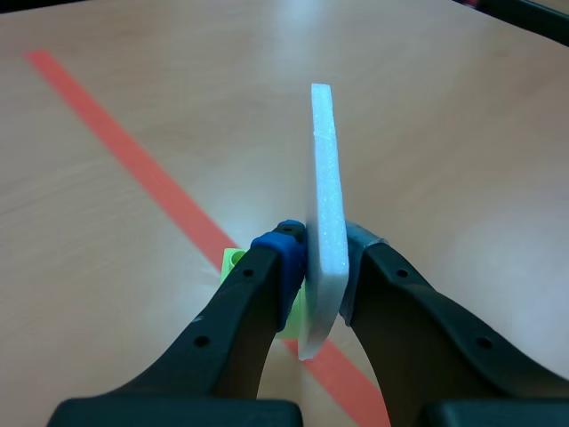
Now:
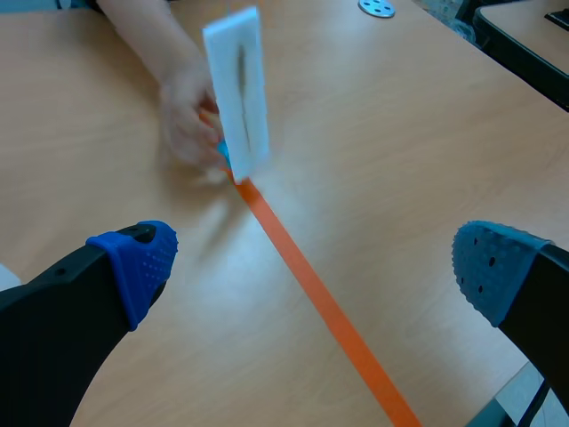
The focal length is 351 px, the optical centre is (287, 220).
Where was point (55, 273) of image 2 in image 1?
on the gripper
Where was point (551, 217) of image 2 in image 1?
out of view
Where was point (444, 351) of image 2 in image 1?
out of view
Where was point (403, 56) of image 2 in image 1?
[412, 34]
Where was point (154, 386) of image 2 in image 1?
out of view
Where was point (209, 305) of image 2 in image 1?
out of view
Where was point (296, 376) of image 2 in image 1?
out of view
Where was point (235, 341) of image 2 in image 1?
out of view
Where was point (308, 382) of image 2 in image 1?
out of view
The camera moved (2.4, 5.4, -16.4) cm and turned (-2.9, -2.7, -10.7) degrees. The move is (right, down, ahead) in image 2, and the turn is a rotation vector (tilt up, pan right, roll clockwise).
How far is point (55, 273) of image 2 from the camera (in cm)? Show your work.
In image 1: it moves with the camera, so can't triangulate
Depth ~ 7.6 cm
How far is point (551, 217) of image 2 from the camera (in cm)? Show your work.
In image 1: out of view, so can't triangulate
Depth ~ 42.3 cm
